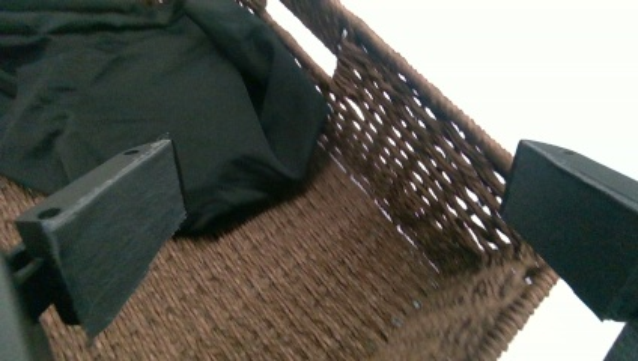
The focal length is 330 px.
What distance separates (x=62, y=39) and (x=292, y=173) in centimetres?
20.2

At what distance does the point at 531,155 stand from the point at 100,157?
22.7 cm

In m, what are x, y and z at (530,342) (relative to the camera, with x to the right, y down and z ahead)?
(0.147, 0.112, 0.225)

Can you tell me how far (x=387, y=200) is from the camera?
9.52 inches

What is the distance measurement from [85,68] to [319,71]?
16.7cm

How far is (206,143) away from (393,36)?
0.248 meters

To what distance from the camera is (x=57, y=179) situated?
21.2cm

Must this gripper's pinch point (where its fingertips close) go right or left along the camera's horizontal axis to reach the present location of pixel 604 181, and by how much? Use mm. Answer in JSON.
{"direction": "right", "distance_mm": 52}

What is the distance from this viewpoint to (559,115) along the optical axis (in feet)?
1.100

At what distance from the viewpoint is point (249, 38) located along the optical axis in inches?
8.43

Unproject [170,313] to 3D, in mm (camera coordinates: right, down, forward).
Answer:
(-90, 81, 198)

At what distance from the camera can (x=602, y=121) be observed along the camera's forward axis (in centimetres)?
34.2

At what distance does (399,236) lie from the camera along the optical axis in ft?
0.793

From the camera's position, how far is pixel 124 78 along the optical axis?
0.228 meters

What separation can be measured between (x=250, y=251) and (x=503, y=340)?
0.158 m

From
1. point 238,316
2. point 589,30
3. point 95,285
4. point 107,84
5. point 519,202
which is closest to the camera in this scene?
point 95,285

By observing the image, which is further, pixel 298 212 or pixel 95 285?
pixel 298 212

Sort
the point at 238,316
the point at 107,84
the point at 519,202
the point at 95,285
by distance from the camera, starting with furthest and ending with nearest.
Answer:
the point at 107,84 > the point at 238,316 > the point at 519,202 > the point at 95,285

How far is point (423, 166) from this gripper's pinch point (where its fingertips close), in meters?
0.097

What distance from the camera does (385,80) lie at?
17.6 centimetres

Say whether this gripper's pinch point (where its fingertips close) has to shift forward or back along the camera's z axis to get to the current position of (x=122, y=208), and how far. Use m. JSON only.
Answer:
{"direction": "back", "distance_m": 0.041}

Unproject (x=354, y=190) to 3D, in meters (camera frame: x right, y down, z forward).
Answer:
(0.027, 0.007, 0.255)

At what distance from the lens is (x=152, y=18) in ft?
0.892

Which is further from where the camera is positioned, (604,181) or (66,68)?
(66,68)

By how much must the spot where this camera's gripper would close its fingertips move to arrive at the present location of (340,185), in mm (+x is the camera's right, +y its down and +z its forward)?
(12, 9, 148)

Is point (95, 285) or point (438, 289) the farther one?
point (438, 289)

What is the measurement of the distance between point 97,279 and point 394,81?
6.03 inches
